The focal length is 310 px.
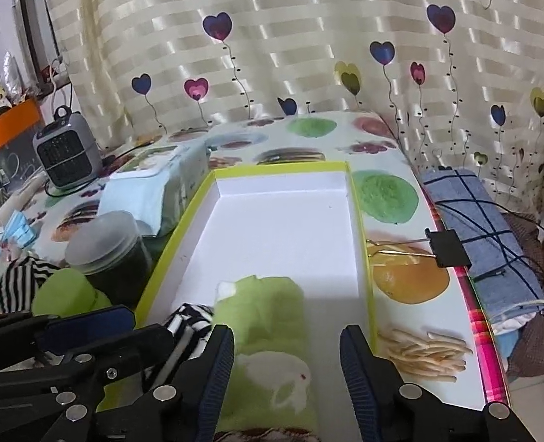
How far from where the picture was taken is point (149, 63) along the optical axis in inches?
21.84

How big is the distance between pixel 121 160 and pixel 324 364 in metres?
0.538

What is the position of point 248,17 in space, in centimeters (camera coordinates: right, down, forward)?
(-4.9, -39.8, 50.1)

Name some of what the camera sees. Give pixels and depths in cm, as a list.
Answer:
- wipes pack (156, 187): 28.5 cm
- black-and-white striped sock roll (185, 322): 17.4 cm
- lime foam disc (63, 290): 17.6 cm
- binder clip (451, 248): 23.8 cm
- rolled green sock (268, 351): 15.0 cm
- frosted round container (109, 243): 21.5 cm

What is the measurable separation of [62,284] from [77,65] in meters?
0.603

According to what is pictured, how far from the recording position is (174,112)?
0.616 meters

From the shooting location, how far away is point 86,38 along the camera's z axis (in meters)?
0.489

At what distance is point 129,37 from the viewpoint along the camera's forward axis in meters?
0.517

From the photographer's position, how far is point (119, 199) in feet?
0.933

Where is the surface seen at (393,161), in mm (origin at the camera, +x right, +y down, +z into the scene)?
(156, -80, 372)

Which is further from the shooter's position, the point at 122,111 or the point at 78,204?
the point at 122,111

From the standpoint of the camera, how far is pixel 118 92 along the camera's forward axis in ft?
1.983

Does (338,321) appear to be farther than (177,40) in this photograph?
No

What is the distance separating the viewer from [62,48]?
498 millimetres

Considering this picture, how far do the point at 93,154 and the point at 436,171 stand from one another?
702mm

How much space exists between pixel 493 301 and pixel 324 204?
0.339 metres

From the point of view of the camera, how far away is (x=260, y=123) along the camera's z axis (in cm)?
56.4

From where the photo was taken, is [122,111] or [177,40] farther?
[122,111]
